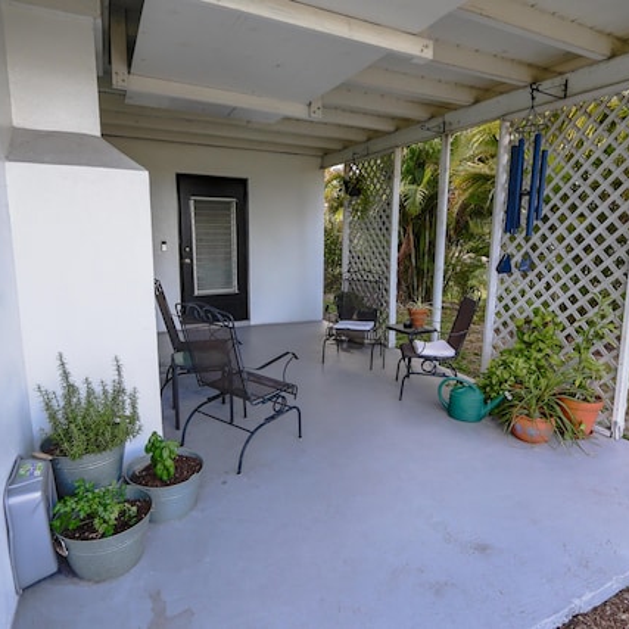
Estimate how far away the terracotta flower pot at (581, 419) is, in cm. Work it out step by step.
Edge pixels: (560, 403), (604, 404)
Real span ≈ 28.9 cm
Span in pixels = √((604 - 560)² + (404 - 403)²) = 44 px
Focal length ≈ 450 px
Distance = focal length × real span / span in pixels = 450 × 28.9 / 44 = 295.6 cm
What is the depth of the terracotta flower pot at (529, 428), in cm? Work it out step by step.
Edge pixels: (510, 427), (552, 433)
Real span ≈ 27.1 cm
Span in pixels = √((552 - 510)² + (433 - 427)²) = 42 px
Distance = focal length × real span / span in pixels = 450 × 27.1 / 42 = 290.4 cm
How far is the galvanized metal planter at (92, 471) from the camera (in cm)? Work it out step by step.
Edge pixels: (54, 477), (123, 464)
Real span ≈ 30.6 cm
Span in pixels = √((123 - 54)² + (477 - 464)²) = 70 px
Distance = focal length × real span / span in pixels = 450 × 30.6 / 70 = 196.7 cm
